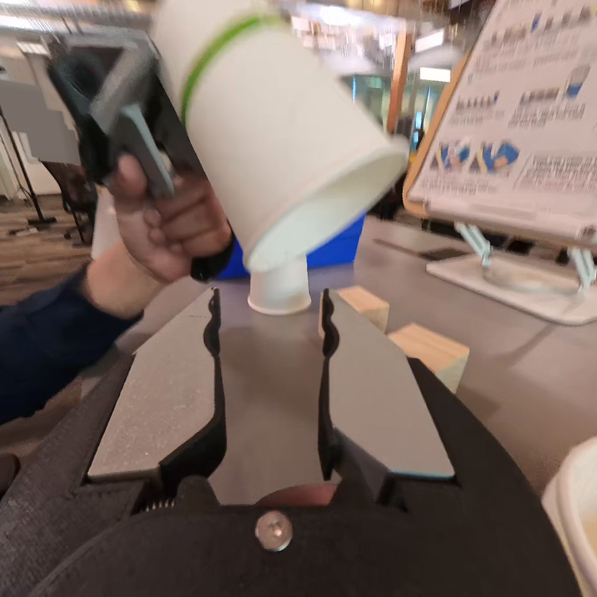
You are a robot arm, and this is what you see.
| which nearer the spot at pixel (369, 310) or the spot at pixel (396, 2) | the spot at pixel (369, 310) |
